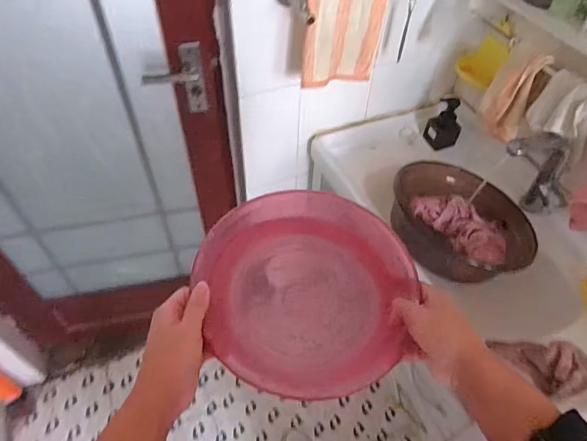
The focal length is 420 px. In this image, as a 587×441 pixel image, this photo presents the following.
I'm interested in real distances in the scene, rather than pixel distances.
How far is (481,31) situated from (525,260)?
50.4 centimetres

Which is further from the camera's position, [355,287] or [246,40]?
[246,40]

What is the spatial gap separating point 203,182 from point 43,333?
76.3 cm

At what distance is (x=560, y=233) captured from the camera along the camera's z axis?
0.86m

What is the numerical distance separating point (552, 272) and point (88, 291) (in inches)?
47.48

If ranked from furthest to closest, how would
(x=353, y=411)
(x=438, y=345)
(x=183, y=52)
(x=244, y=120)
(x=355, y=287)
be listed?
(x=353, y=411) → (x=244, y=120) → (x=183, y=52) → (x=355, y=287) → (x=438, y=345)

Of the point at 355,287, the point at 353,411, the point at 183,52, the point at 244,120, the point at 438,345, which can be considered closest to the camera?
the point at 438,345

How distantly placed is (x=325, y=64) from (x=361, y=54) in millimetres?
83

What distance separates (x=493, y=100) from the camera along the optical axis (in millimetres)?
911

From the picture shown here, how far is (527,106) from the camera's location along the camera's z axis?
85.3cm

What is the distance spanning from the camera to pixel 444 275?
897mm

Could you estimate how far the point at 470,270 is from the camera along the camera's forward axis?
86.3 centimetres

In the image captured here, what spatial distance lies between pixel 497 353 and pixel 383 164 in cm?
53.8

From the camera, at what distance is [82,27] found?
71.4 cm

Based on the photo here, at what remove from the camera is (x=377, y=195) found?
1124 millimetres

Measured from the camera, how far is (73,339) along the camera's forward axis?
54.00 inches

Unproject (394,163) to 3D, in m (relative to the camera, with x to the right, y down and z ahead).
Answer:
(0.270, -0.152, 1.117)

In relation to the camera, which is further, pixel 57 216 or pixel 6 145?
pixel 57 216

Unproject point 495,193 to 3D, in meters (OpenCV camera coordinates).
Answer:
(0.459, -0.062, 0.955)

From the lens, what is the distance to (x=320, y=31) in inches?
30.89

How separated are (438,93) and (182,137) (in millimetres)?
700

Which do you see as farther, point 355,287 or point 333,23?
point 333,23

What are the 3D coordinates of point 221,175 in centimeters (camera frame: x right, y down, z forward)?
(-18.7, -11.7, 109.2)
